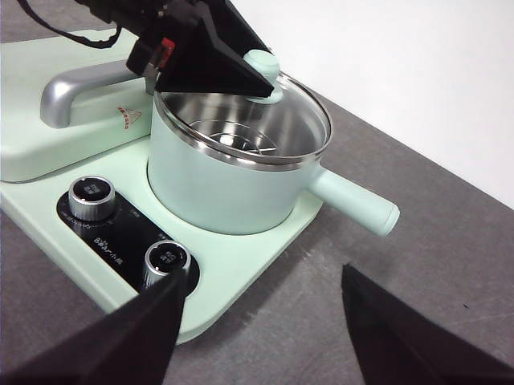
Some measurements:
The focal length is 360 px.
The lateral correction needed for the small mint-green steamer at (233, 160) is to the left.
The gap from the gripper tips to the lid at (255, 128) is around 10.7 inches.
